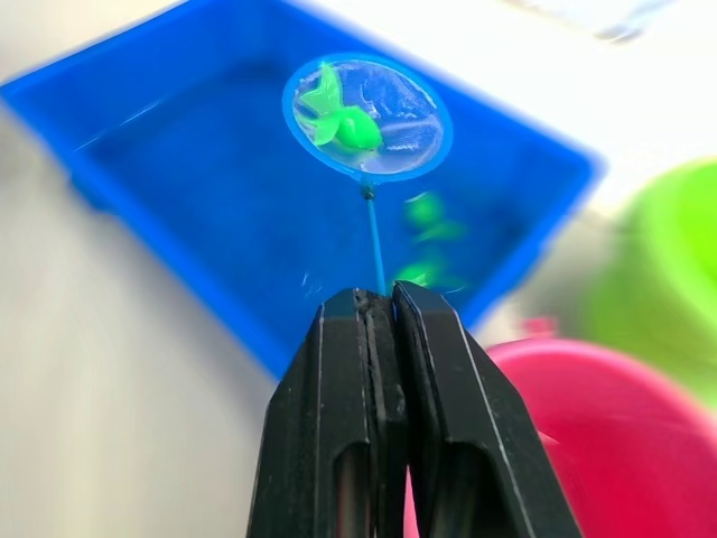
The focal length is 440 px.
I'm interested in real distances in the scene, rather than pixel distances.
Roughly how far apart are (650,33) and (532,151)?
332 millimetres

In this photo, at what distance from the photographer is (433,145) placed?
0.191 metres

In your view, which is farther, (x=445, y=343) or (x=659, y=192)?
(x=659, y=192)

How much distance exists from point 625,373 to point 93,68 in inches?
13.38

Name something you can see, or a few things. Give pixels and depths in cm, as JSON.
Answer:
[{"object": "green toy fish", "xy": [342, 124], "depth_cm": 19.0}]

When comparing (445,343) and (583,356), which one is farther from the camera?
(583,356)

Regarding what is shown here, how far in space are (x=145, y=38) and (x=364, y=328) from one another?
0.309 metres

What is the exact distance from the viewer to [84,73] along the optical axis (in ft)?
0.904

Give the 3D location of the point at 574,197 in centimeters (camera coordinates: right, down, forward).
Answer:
(11.0, -3.5, 22.2)

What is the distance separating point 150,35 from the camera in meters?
0.294

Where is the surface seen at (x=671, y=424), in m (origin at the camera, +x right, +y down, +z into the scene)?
(0.117, 0.059, 0.162)

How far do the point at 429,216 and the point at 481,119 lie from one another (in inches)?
2.64

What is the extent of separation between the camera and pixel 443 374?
0.062 m

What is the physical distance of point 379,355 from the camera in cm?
6.8

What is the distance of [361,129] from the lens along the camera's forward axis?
19.0 cm

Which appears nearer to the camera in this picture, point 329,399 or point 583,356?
point 329,399

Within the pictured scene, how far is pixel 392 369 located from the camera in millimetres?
67

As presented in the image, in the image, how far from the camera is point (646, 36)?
0.451 meters
